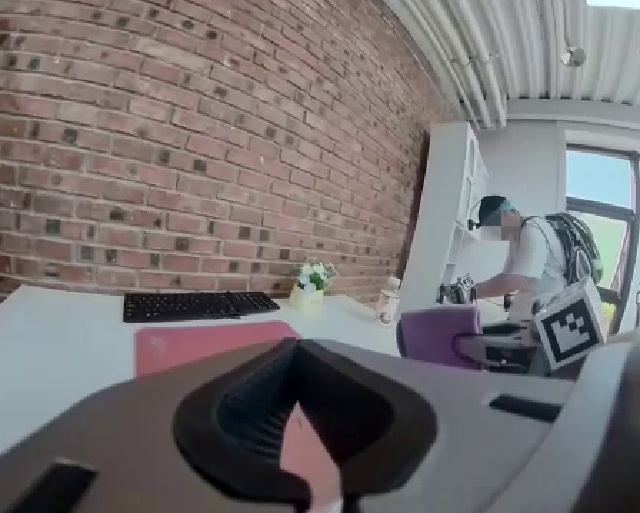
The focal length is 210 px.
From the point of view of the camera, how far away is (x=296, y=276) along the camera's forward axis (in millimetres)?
880

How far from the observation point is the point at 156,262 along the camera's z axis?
509 millimetres

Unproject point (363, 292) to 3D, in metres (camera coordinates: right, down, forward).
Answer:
(0.257, 0.211, 1.266)

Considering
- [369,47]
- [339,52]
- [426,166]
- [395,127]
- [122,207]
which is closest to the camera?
[122,207]

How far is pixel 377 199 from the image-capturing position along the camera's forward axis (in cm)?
113.5

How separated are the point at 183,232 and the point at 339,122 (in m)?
0.751

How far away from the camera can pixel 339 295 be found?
1.110 meters

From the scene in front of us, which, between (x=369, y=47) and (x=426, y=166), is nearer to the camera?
(x=369, y=47)

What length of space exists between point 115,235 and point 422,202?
157.8 cm

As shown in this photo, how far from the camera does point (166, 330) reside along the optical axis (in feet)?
1.322

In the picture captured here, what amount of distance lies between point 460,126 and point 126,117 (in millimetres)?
1720

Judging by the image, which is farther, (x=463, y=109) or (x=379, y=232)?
(x=463, y=109)

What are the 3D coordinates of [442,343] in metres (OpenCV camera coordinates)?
(0.187, 0.134, 0.303)

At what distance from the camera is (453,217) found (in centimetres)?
122.1

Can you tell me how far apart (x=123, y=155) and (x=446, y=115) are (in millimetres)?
2365

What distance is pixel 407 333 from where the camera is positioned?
33.8 cm

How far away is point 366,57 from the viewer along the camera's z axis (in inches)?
32.62

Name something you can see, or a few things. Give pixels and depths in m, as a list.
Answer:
- cloth [439, 335]: 0.305 m
